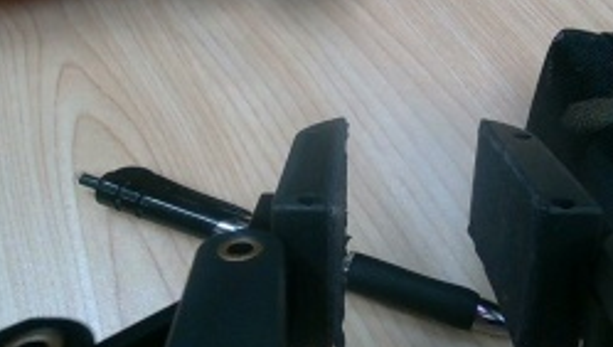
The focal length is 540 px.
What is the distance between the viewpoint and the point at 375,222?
0.578 ft

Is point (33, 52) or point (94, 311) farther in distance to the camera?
point (33, 52)

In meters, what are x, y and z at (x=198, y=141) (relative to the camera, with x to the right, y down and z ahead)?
(-0.038, -0.012, 0.197)

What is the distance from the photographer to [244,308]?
6.3cm

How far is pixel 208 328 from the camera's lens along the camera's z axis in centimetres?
6.0

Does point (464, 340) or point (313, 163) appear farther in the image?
point (464, 340)

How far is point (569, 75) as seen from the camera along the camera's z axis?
0.129 meters

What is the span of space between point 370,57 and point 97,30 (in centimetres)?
11.5

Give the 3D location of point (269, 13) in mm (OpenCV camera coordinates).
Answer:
(-15, -69, 228)

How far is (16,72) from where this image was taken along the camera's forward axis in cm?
22.0

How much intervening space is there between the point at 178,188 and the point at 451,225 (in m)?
0.090

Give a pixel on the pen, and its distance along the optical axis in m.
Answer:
(171, 205), 0.175 m

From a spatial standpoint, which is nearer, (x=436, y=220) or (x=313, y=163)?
(x=313, y=163)

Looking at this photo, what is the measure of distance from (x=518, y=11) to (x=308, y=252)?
0.618 feet

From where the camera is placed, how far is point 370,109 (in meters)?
0.199

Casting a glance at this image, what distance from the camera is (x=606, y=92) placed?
0.119 m

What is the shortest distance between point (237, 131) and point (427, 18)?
95 mm

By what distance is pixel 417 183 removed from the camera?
7.17 inches
